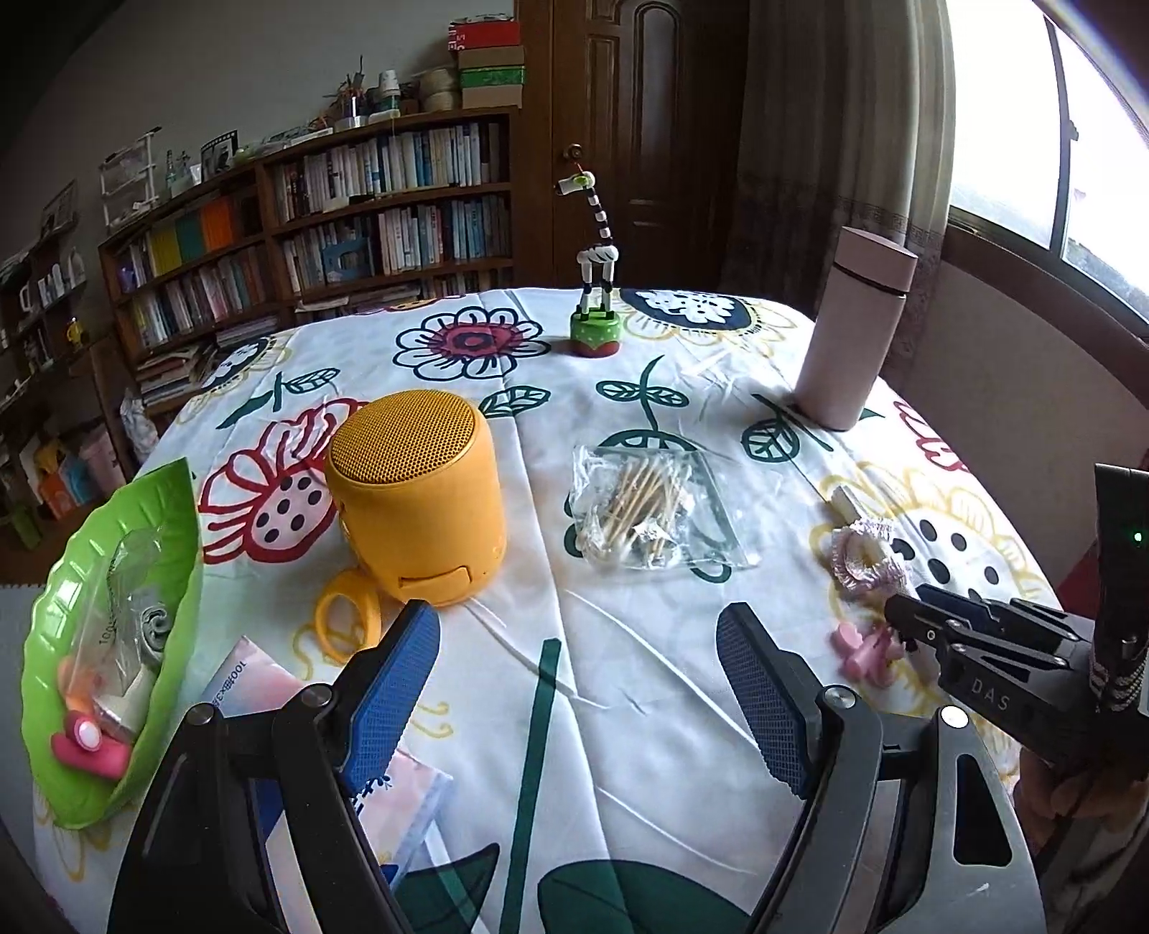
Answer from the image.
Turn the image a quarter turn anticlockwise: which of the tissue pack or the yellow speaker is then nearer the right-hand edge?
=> the tissue pack
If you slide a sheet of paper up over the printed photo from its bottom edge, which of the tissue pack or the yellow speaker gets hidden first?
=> the tissue pack
